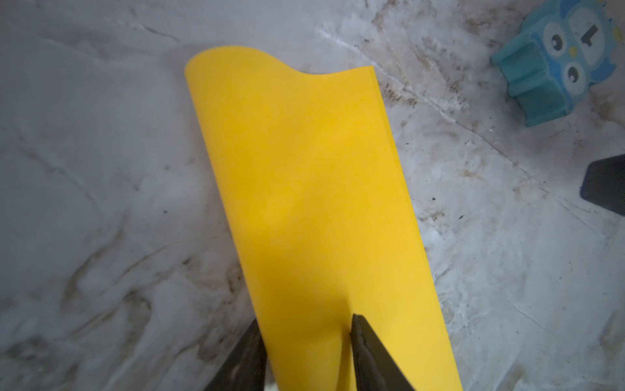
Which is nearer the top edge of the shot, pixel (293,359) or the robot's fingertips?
the robot's fingertips
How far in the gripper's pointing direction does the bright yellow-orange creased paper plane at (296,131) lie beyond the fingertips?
~40 mm
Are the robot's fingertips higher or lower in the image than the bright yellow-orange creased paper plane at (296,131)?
lower
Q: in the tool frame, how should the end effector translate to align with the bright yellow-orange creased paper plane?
left 4 mm / up 71 mm
